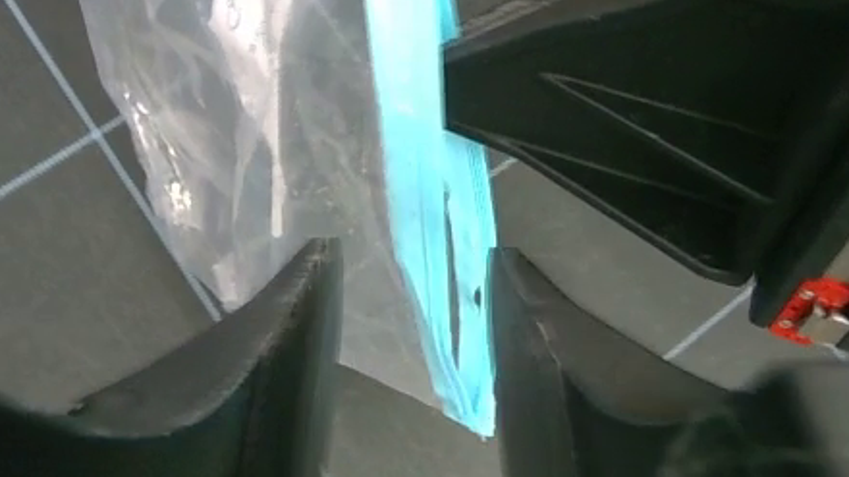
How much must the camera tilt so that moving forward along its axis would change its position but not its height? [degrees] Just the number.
81
